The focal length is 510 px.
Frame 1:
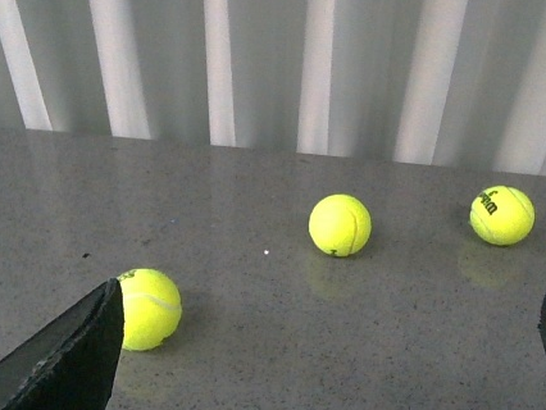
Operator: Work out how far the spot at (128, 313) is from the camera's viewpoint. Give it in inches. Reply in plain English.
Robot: From the lens, the spot at (128, 313) is about 15.9 inches away.
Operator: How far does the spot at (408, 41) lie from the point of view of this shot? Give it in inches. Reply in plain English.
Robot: The scene depth at the spot at (408, 41) is 26.2 inches.
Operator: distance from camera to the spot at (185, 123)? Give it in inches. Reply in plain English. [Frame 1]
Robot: The scene depth at the spot at (185, 123) is 30.4 inches.
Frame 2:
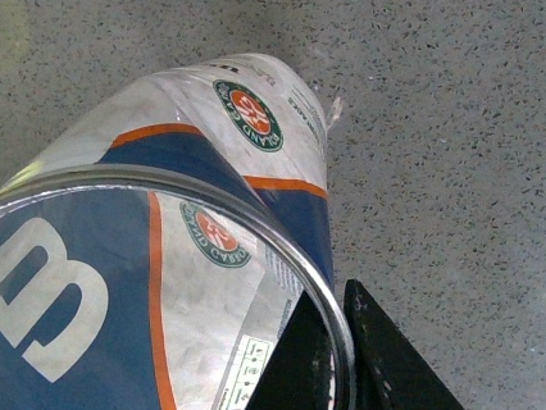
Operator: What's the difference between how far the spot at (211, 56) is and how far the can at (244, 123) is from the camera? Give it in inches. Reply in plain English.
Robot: The additional distance from the camera to the spot at (211, 56), beyond the can at (244, 123), is 6.0 inches.
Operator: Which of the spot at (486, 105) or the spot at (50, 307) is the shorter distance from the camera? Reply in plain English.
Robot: Between the spot at (486, 105) and the spot at (50, 307), the one more in the foreground is the spot at (50, 307).
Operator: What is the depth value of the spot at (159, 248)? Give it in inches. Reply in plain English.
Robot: Seen from the camera, the spot at (159, 248) lies at a depth of 5.8 inches.
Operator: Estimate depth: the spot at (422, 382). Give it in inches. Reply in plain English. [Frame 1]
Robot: The scene depth at the spot at (422, 382) is 16.5 inches.
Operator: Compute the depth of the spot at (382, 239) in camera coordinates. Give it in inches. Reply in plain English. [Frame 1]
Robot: The spot at (382, 239) is at a depth of 23.3 inches.
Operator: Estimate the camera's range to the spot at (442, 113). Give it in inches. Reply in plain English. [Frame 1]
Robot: In camera coordinates, the spot at (442, 113) has a depth of 27.4 inches.
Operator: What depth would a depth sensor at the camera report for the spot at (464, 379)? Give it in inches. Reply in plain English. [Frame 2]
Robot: Seen from the camera, the spot at (464, 379) lies at a depth of 13.5 inches.
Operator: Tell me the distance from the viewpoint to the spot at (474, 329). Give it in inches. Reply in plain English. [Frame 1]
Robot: From the lens, the spot at (474, 329) is about 18.7 inches away.
